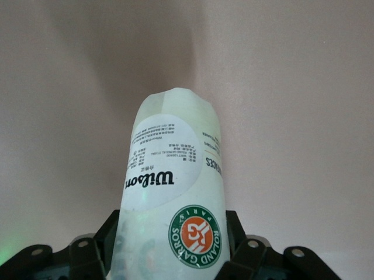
quick q: the spot at column 181, row 135 under 7.9 cm from the cam?
1: Yes 2: No
2
I want to know how far the Wilson label near column 153, row 175 is from the camera.
1: 14.2 cm 2: 24.0 cm
1
Need the closer of the spot at column 253, row 41 and the spot at column 185, row 209 to the camera.
1: the spot at column 253, row 41 2: the spot at column 185, row 209
2
What distance is the spot at column 126, row 51 from the camera at?
1: 43.5 cm 2: 7.5 cm 3: 24.2 cm 4: 13.5 cm
3
Do you think the spot at column 257, row 41 or the spot at column 10, row 201 is closer to the camera?
1: the spot at column 10, row 201 2: the spot at column 257, row 41
2
From the camera, how far is the spot at column 31, row 17?
1: 22.4 cm 2: 12.9 cm
1
